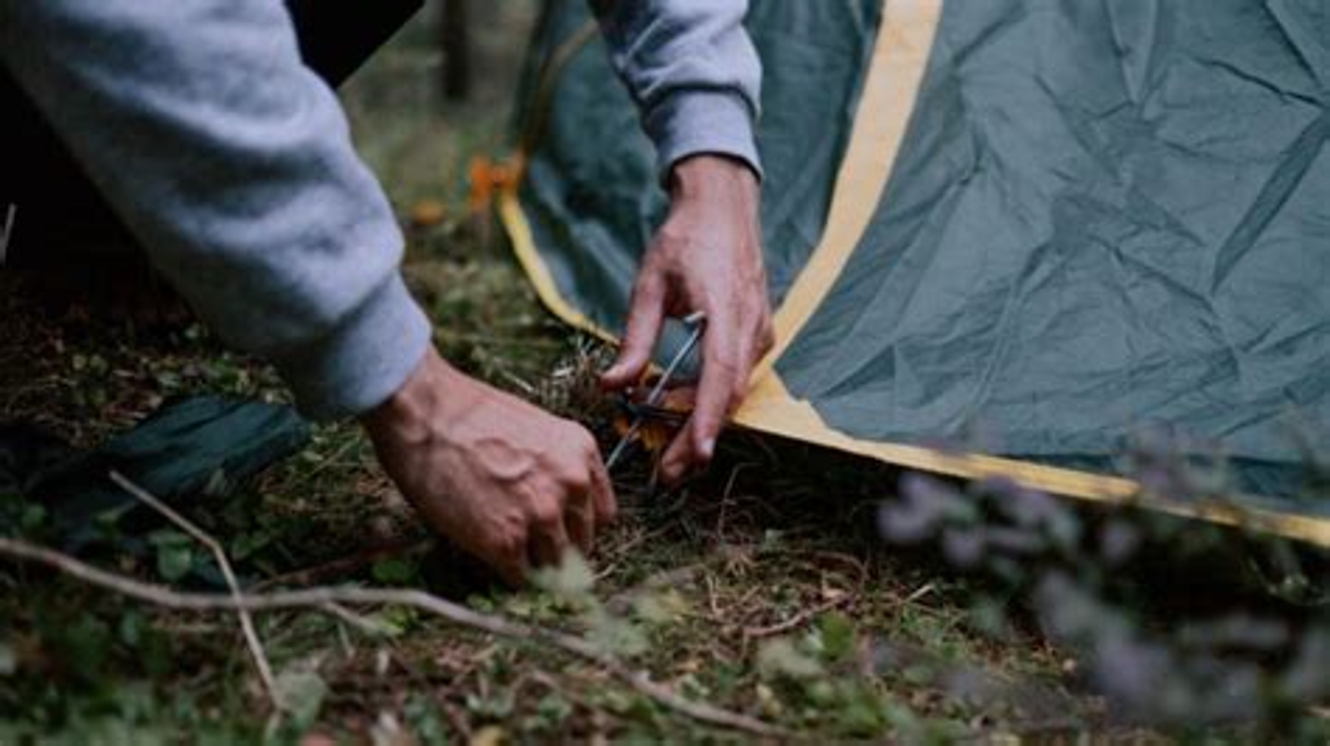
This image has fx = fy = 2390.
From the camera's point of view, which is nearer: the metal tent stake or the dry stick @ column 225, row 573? the dry stick
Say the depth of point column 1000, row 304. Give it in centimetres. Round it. 145 cm
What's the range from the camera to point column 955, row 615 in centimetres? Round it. 130 cm
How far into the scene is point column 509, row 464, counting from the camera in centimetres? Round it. 118 cm
